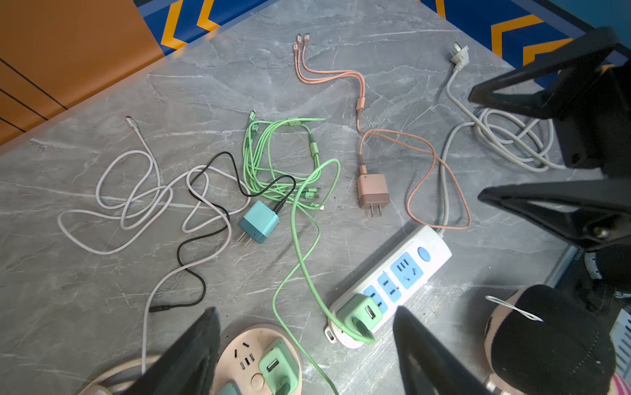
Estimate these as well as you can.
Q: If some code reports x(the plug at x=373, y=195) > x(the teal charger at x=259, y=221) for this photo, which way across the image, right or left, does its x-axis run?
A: right
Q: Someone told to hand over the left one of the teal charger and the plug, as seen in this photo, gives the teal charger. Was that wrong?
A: no
